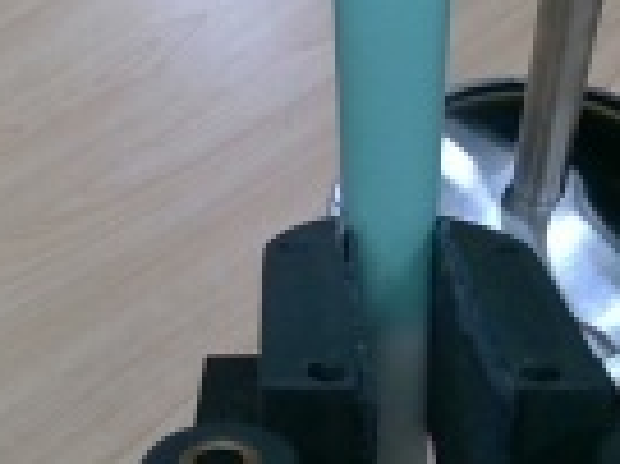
Which is more close to camera, point (149, 213) or point (502, 277)?

Point (502, 277) is nearer the lens.

Give me the depth of point (199, 323). Report lengths in centimetres.

34.7 centimetres.

the depth at point (135, 218) (centimetres)?

The camera is 37.9 centimetres from point (135, 218).

What distance separates point (75, 447) from the camera (centimetres)?

32.0 centimetres, roughly.

Work out how far point (355, 84) is from the camera's viewpoint. Report lengths in centimetres.

Roughly 9.1 centimetres from the viewpoint.

Compute the depth of point (268, 163) in camera coordinates. Report lengths in centimetres.

Approximately 39.4 centimetres.

need distance point (502, 277) to point (268, 163)
Report lengths in centimetres.

About 30.4 centimetres, straight-line.

